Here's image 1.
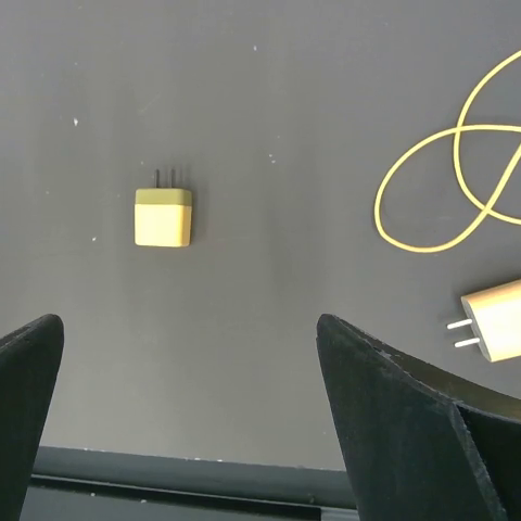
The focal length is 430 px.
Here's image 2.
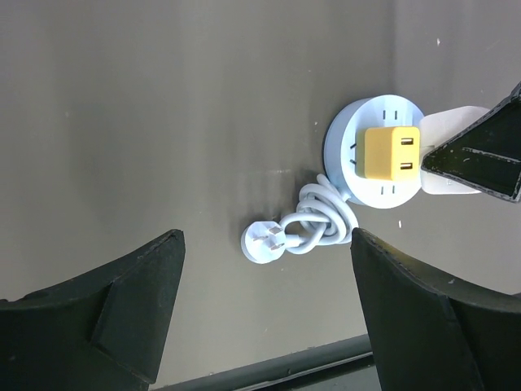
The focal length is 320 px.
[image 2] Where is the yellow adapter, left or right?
right
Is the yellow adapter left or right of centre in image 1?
left
